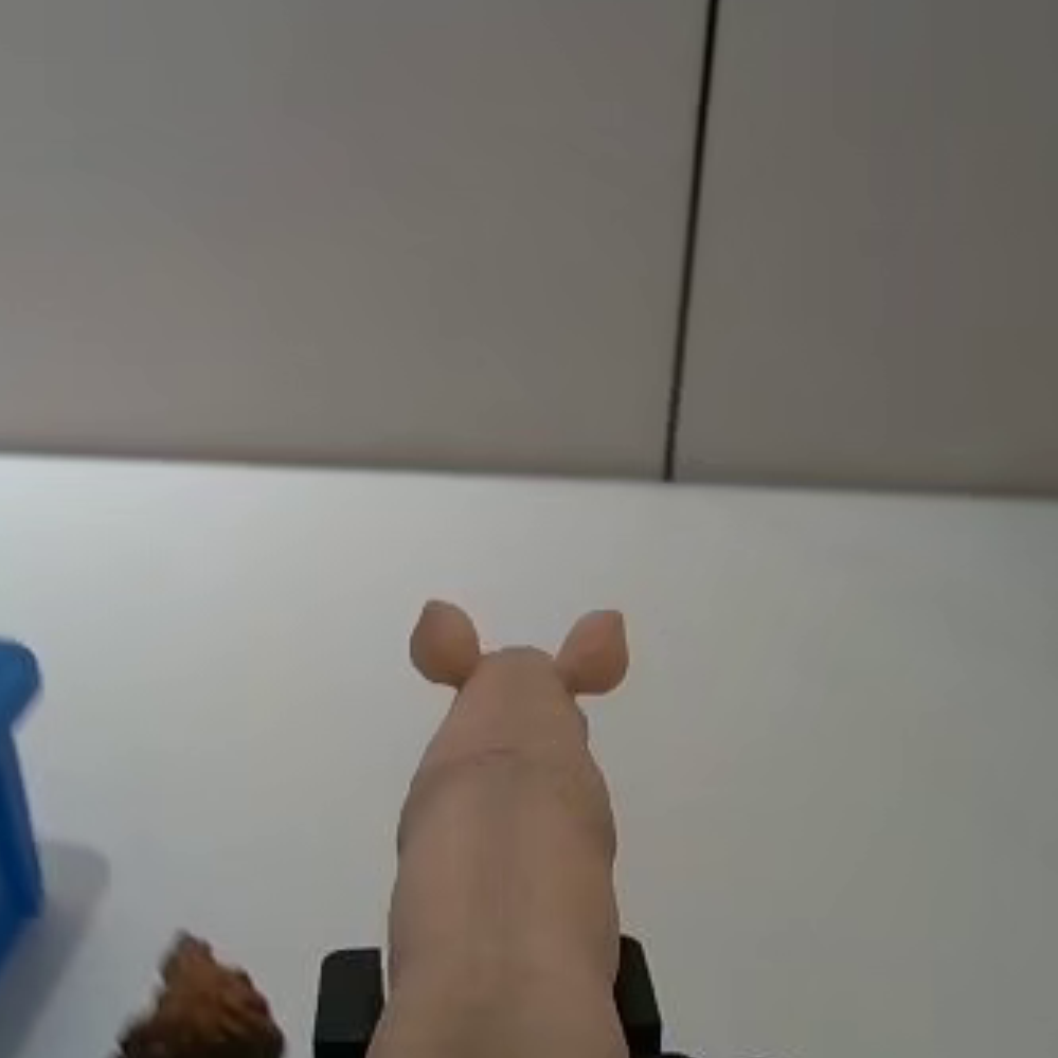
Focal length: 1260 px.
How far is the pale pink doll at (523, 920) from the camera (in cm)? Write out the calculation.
True size ≈ 2.8 cm
Edge pixels: (391, 914), (620, 925)
Size in the image = √((620 − 391)² + (925 − 914)²) = 229 px
Distance from the camera = focal length × true size ÷ size in the image = 1260 × 2.8 ÷ 229 = 15.4 cm
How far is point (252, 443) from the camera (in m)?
0.584
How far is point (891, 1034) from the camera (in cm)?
30.4
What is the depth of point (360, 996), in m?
0.157
